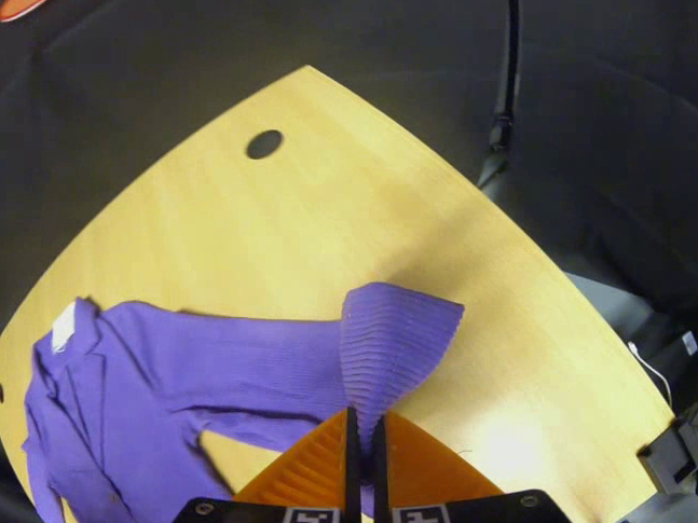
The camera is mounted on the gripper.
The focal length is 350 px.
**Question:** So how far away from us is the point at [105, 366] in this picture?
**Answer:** 34.0 cm.

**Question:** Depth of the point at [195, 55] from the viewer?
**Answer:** 34.5 cm.

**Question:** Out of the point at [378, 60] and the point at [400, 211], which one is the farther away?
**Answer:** The point at [378, 60].

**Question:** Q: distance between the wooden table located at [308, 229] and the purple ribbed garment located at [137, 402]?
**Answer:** 29.1 cm.

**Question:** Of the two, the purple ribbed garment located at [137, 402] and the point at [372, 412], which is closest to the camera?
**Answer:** The point at [372, 412].

